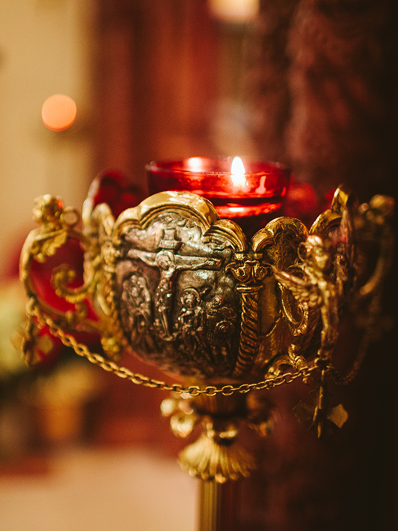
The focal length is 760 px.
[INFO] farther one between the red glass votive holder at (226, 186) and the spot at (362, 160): The spot at (362, 160).
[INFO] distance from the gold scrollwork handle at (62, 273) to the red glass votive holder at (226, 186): 10cm.
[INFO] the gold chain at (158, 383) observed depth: 36cm.
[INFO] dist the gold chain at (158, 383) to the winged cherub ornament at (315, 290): 9cm.
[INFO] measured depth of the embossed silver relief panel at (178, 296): 34cm.
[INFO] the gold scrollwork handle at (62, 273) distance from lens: 40cm.
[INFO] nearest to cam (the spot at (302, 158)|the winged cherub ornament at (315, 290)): The winged cherub ornament at (315, 290).
